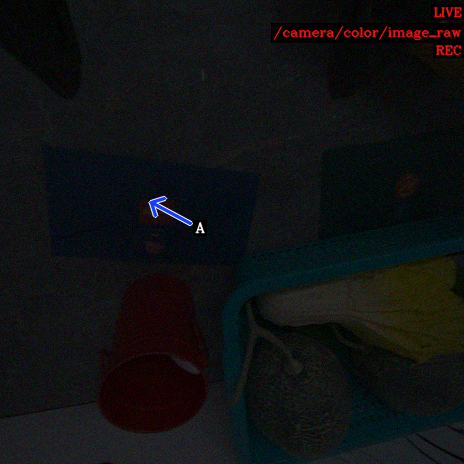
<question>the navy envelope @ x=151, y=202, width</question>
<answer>108 millimetres.</answer>
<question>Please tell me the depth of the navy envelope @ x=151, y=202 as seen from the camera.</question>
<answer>281 millimetres.</answer>
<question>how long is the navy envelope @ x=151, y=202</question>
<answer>219 millimetres.</answer>
